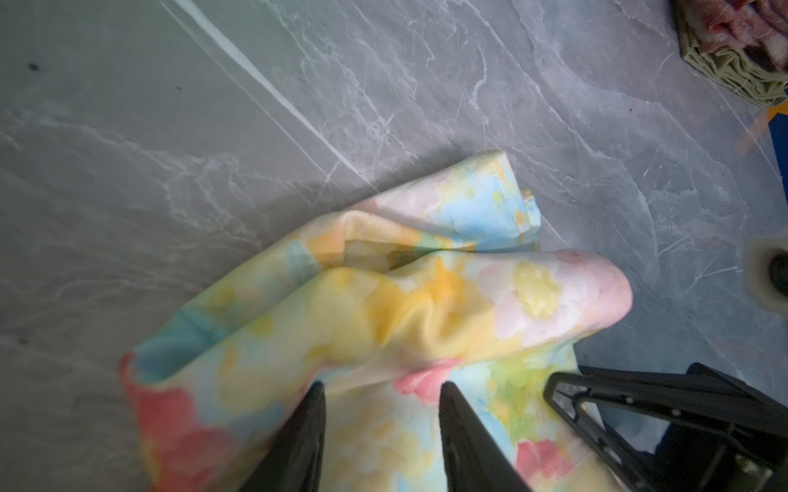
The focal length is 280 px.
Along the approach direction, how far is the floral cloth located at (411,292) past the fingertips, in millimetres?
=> Around 19mm forward.
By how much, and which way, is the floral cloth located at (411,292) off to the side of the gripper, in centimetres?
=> Approximately 1.1cm right.
